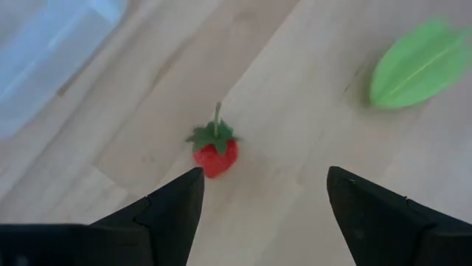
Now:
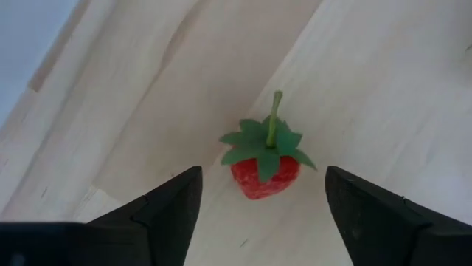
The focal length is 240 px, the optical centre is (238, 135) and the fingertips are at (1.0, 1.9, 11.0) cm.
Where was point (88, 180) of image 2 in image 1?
[90, 162]
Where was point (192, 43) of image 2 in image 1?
[173, 73]
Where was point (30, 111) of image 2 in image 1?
[53, 110]
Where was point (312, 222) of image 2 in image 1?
[251, 195]
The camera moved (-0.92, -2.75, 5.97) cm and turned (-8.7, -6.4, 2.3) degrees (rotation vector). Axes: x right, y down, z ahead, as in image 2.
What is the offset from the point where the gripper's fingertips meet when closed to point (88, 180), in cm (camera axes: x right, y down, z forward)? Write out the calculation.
Match in image 1: (90, 162)
Lens distortion: small
Corrected for the turn = (90, 162) rotated by (8.7, 6.4, -2.3) degrees = (126, 130)
Disparity in y = 130 − 180 = -50 px
Pixels from centre = 130 − 135 = -5 px
Depth = (focal length × move down − pixels from centre × move ahead) / disparity = (240 × (-2.75) − (-5) × 5.97) / (-50) = (-660 − (-29.85)) / (-50) = -630.15 / (-50) = 12.6 cm
Right of the camera = (x − centre x) × depth / focal length = (88 − 238) × 12.6 / 240 = -7.9 cm
Down from the camera = (y − centre y) × depth / focal length = (180 − 135) × 12.6 / 240 = 2.4 cm
Offset = (right, down, depth) − fingertips = (-7.9, 2.4, 12.6) − (1.0, 1.9, 11.0) = (-8.9, 0.5, 1.6) cm
If I closed now, would that point be between the fingertips? no
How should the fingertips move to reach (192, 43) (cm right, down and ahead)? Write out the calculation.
Match in image 1: (173, 73)
Lens distortion: small
Corrected for the turn = (173, 73) rotated by (8.7, 6.4, -2.3) degrees = (195, 37)
Disparity in y = 37 − 43 = -6 px, too small to triangulate
Depth by eye ≈ 11.7 cm
Right of the camera = (x − centre x) × depth / focal length = (192 − 238) × 11.7 / 240 = -2.2 cm
Down from the camera = (y − centre y) × depth / focal length = (43 − 135) × 11.7 / 240 = -4.5 cm
Offset = (right, down, depth) − fingertips = (-2.2, -4.5, 11.7) − (1.0, 1.9, 11.0) = (-3.2, -6.4, 0.7) cm
If I closed now, would that point be between the fingertips? no
